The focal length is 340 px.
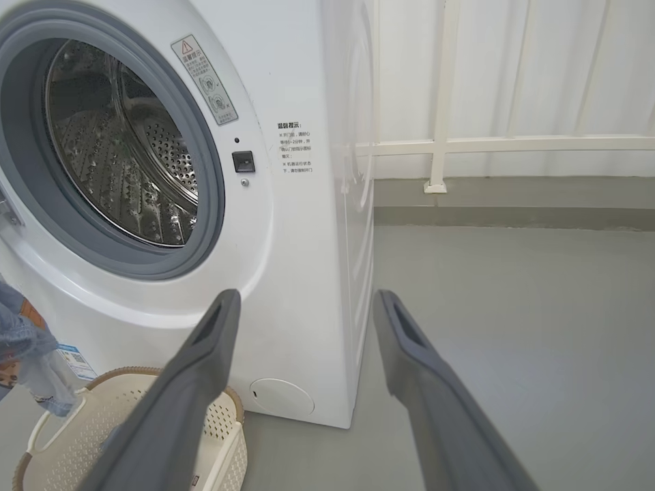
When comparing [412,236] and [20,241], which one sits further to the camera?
[412,236]

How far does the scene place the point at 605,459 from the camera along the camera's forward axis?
48.6 cm

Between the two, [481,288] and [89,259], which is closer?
[89,259]

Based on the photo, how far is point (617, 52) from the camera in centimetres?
88.0

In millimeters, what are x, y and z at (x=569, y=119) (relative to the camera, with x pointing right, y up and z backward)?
(679, 355, -995)

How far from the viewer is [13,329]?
0.24 m

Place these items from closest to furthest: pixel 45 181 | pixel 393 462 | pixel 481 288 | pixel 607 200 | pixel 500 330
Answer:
pixel 45 181 → pixel 393 462 → pixel 500 330 → pixel 481 288 → pixel 607 200

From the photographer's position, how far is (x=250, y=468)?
0.50 meters

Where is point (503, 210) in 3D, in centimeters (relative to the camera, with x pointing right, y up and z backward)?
(51.5, 10.3, -104.3)

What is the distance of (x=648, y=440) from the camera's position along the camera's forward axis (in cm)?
50.2

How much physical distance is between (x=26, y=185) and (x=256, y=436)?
503mm

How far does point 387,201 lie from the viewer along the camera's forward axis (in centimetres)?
111.2

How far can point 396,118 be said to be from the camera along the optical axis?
108.6 centimetres

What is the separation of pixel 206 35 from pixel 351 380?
0.45 m

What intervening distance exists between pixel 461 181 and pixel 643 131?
479mm

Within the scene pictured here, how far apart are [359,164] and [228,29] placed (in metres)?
0.26

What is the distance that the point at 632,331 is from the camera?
0.68 meters

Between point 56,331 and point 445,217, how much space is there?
1.03 meters

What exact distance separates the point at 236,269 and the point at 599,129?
1.10m

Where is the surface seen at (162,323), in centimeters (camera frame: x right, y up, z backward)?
(-24.6, -11.7, -48.0)

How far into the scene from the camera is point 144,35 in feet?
0.93

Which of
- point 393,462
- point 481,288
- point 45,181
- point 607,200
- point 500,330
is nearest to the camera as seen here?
point 45,181

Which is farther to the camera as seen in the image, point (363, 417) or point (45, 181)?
point (363, 417)
